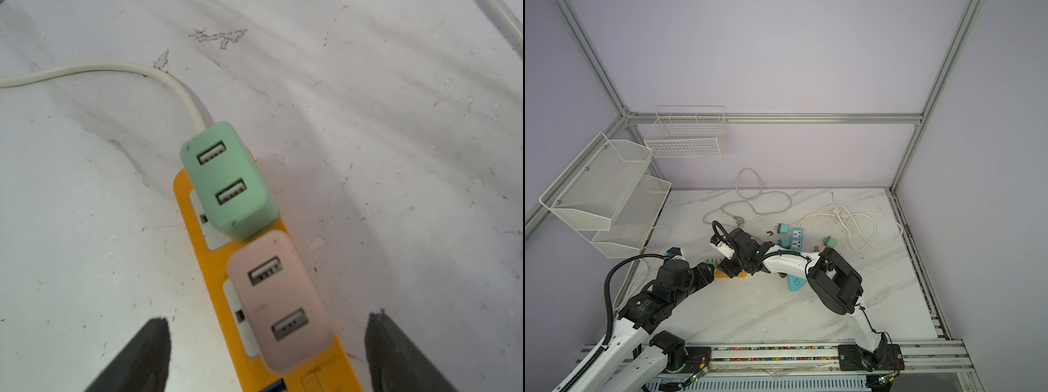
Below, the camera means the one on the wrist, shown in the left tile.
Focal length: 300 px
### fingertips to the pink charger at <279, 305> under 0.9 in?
Yes

